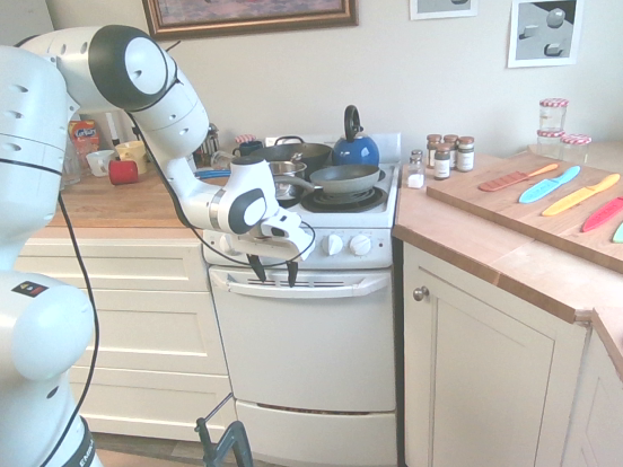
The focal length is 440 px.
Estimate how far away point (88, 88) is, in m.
0.532
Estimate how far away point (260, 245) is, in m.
1.045
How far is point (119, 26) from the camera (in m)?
0.532
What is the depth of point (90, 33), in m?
0.531
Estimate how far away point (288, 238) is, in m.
0.984
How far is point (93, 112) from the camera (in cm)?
57.5
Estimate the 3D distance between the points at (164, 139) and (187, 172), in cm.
18.0
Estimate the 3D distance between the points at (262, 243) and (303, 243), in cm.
10.2
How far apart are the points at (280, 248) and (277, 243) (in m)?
0.015
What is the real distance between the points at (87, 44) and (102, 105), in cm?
7.2
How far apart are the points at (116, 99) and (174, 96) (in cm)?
13.7
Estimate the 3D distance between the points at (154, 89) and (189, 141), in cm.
17.4
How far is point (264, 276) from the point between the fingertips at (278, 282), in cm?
4.0
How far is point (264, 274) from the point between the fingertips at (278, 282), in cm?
4.2
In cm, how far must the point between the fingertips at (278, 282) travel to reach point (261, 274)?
4.7
